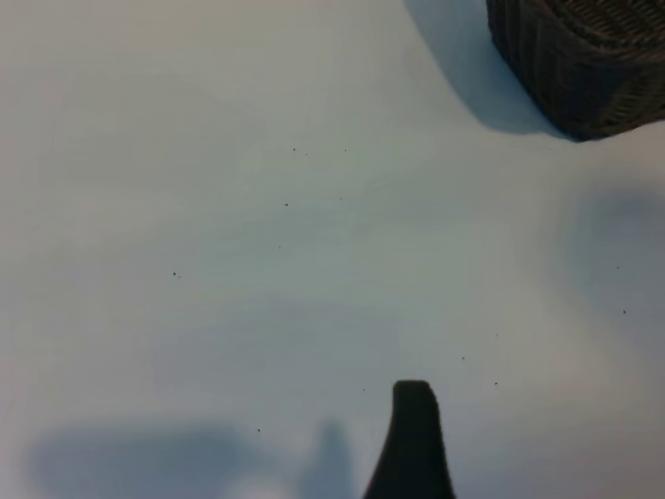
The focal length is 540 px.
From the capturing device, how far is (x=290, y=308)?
0.337m

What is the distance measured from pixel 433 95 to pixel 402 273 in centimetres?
17.1

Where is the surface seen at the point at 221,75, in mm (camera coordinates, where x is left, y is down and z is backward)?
(97, -133, -448)

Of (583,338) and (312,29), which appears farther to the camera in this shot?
(312,29)

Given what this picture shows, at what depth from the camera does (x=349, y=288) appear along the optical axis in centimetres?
34.5

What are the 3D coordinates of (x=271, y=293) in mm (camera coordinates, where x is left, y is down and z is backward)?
(43, 37, -342)

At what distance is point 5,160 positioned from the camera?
0.393m

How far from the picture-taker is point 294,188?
38.7cm

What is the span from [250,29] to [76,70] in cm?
15.0

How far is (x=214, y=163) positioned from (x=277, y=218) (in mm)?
69

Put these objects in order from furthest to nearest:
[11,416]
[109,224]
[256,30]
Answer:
[256,30]
[109,224]
[11,416]

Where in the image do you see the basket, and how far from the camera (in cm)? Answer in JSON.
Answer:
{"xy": [582, 61], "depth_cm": 34.9}

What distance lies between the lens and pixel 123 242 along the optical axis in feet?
1.179

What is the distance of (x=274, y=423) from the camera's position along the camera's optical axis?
11.84 inches

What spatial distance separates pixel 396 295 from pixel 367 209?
6.9cm

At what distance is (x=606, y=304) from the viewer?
0.347 m

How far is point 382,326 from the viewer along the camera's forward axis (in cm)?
33.2

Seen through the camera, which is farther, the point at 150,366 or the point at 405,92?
the point at 405,92
